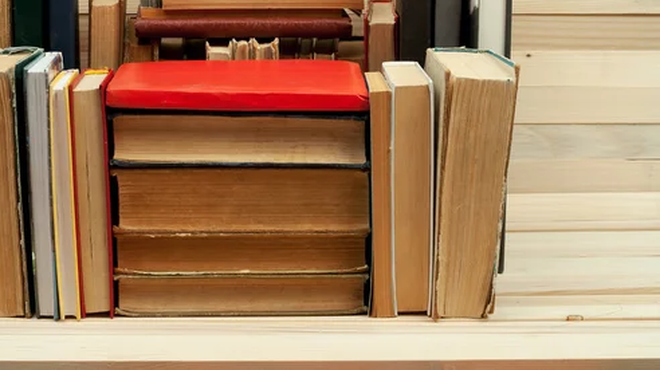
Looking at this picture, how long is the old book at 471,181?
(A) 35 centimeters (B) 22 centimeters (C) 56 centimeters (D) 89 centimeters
(B)

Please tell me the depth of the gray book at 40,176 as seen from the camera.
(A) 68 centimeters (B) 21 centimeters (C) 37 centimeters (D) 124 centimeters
(D)

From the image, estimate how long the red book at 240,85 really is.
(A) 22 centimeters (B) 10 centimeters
(A)

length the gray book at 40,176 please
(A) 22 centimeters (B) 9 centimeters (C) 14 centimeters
(A)

